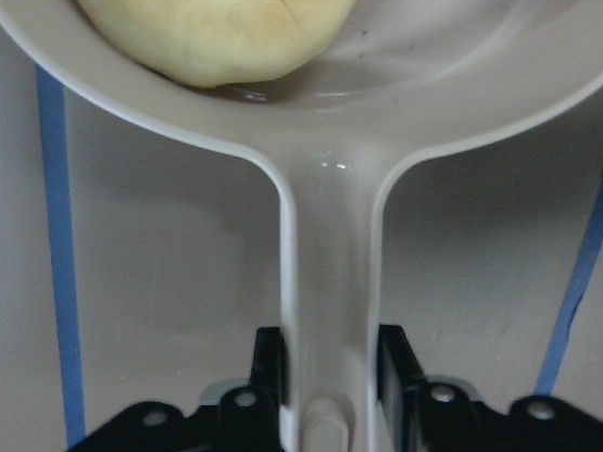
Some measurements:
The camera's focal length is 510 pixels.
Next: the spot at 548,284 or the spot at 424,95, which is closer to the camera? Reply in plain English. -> It looks like the spot at 424,95 is nearer.
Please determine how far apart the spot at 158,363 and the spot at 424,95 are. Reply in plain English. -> Approximately 17.3 cm.
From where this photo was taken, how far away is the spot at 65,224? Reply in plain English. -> That's 21.8 cm.
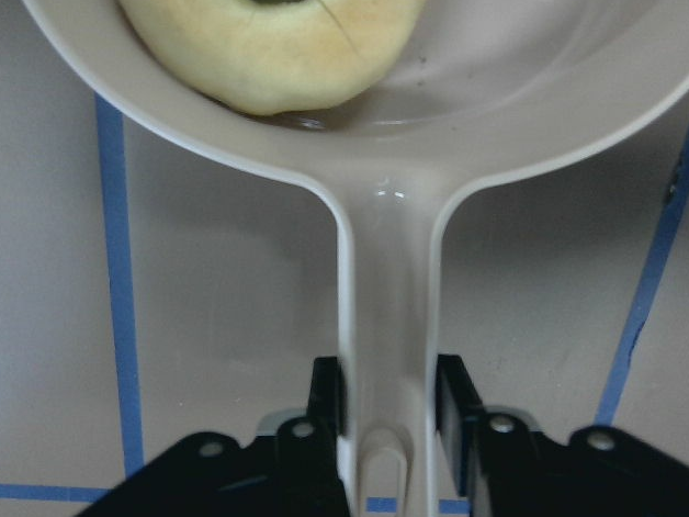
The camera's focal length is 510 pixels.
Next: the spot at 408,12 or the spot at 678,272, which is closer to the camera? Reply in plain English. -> It looks like the spot at 408,12 is nearer.
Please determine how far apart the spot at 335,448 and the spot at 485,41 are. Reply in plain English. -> Approximately 15.8 cm.
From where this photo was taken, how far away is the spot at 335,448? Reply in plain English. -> That's 11.9 cm.
